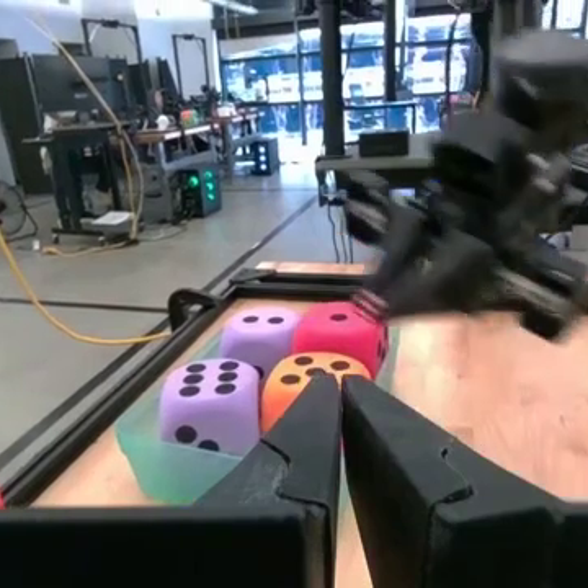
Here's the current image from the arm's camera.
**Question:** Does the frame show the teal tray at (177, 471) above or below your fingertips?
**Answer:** below

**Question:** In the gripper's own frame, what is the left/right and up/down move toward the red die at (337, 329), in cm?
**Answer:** right: 3 cm; down: 13 cm

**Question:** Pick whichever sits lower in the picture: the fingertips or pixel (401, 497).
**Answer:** pixel (401, 497)

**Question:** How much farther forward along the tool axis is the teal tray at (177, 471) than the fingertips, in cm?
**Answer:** ~23 cm

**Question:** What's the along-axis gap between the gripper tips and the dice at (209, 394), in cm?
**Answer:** ~26 cm

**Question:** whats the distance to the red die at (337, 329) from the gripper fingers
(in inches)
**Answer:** ~15 in

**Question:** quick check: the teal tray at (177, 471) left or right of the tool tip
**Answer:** left

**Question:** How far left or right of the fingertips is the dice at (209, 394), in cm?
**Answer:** left: 7 cm

